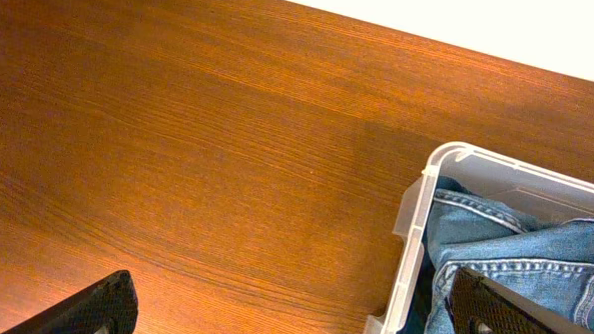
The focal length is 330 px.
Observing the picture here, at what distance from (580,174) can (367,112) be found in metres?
0.298

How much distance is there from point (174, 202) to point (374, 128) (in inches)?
11.39

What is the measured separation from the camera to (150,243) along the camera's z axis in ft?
1.384

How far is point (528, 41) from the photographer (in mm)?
425

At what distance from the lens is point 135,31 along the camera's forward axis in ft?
1.608

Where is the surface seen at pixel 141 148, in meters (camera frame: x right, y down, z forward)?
(-0.215, -0.026, 0.451)

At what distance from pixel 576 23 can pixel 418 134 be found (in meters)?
0.215

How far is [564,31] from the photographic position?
0.394 m

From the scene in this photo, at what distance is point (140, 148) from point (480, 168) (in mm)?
419

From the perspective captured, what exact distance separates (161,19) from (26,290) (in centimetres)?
41.6

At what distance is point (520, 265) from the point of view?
276mm

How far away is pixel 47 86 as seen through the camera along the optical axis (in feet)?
1.549

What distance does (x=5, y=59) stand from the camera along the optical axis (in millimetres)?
482

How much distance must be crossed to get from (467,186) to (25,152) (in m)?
0.573

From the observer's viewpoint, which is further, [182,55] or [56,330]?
[182,55]

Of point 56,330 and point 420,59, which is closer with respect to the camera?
point 56,330

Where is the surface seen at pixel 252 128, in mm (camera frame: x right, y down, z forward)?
(-61, -54, 455)

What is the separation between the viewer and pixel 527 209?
0.350 m

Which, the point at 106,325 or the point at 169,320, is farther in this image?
the point at 169,320

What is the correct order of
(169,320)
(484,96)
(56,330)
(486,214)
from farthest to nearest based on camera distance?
(484,96) → (169,320) → (486,214) → (56,330)

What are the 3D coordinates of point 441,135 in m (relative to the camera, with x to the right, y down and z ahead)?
(0.200, -0.044, 0.449)

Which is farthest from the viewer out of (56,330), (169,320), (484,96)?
(484,96)

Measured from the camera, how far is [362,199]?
1.416 ft
